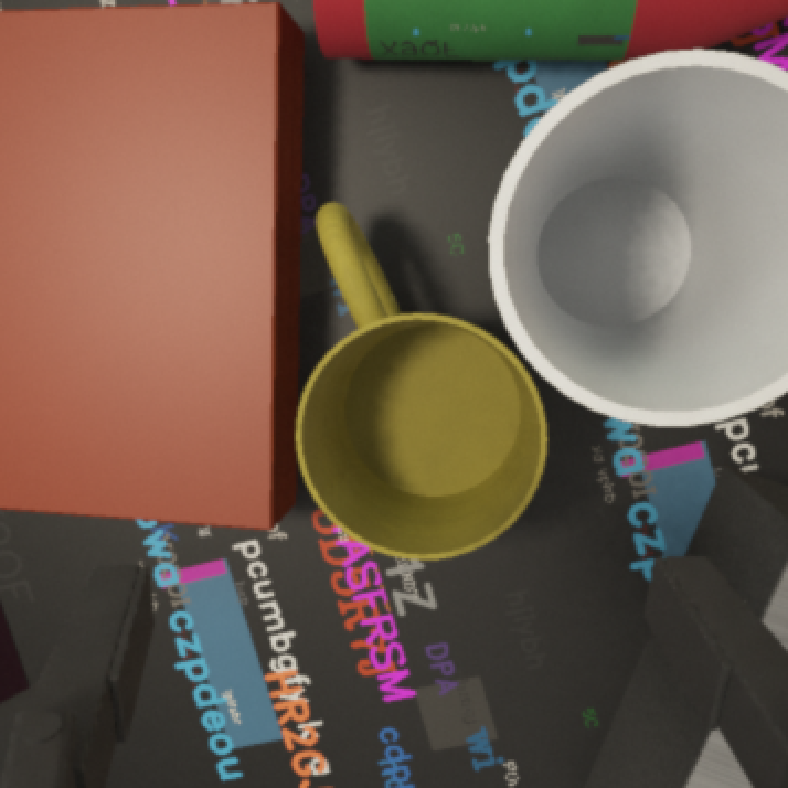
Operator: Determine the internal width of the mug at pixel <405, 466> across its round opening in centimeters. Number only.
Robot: 7
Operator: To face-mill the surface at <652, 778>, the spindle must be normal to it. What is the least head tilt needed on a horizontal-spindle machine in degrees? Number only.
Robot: 0
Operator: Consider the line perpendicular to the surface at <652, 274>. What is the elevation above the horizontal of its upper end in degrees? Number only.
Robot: 90
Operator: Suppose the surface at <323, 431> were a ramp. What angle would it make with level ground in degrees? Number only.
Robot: 85
